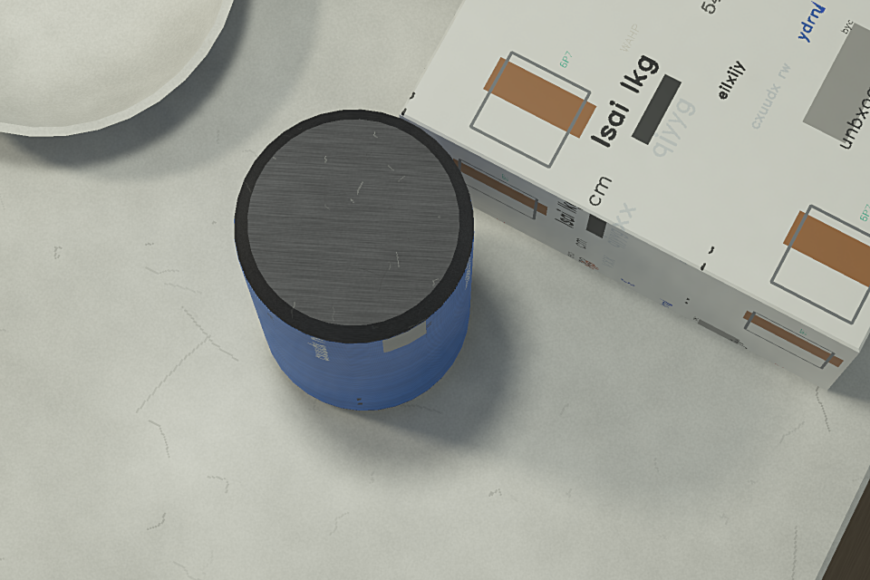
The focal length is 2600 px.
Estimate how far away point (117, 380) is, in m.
0.824
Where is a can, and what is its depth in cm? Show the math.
Location: (358, 256)
Edges: (238, 260), (472, 260)
Span in pixels = 472 - 238 = 234 px
Real span ~ 6.4 cm
Distance = focal length * real span / span in pixels = 2600 * 6.4 / 234 = 71.1 cm
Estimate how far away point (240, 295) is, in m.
0.830
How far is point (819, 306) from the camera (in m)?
0.760
